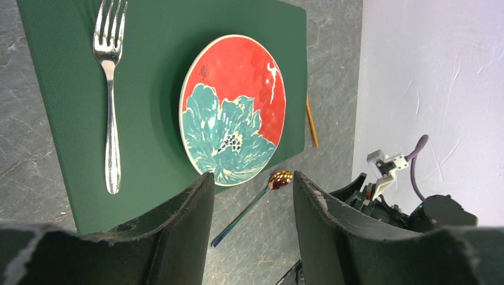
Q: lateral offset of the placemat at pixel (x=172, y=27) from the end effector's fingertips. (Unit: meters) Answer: Estimate: 0.095 meters left.
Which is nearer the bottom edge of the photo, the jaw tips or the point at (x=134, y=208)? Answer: The point at (x=134, y=208) is nearer the bottom of the photo than the jaw tips.
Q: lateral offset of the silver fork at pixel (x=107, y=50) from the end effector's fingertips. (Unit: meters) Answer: Estimate: 0.144 meters left.
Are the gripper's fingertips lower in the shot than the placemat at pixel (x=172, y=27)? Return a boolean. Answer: True.
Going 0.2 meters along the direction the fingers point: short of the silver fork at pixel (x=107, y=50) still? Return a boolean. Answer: false
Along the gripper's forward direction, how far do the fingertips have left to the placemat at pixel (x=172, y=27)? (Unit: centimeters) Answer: Something like 21.8 centimeters.
